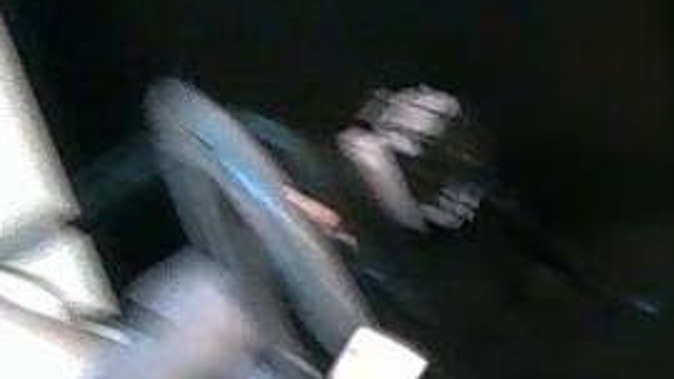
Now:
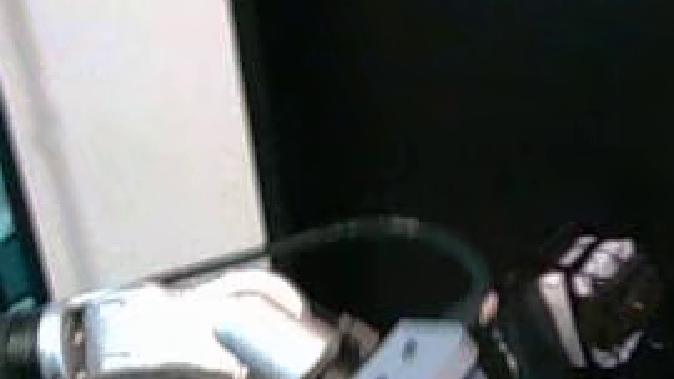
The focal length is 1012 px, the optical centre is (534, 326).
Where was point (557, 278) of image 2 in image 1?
[377, 140]
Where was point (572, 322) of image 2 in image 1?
[404, 185]
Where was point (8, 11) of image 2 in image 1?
out of view
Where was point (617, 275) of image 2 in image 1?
[434, 129]
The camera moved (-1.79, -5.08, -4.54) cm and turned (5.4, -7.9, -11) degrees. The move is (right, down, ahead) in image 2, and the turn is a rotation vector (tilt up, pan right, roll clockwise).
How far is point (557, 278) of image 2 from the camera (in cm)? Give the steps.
Same point in image 1: (377, 140)
Lens distortion: small
Without the rotation = (377, 140) rotated by (-5.4, 7.9, 11) degrees = (547, 225)
Shift in y = 225 - 278 = -53 px
Pixels from centre = 225 - 326 = -101 px
Depth = (focal length · move down - pixels from centre · move ahead) / shift = (1012 · (-5.08) - (-101) · (-4.54)) / (-53) = (-5140.96 - 458.54) / (-53) = -5599.5 / (-53) = 105.7 cm
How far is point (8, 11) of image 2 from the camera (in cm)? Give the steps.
Same point in image 1: out of view, so can't triangulate
Depth by eye ≈ 120.3 cm
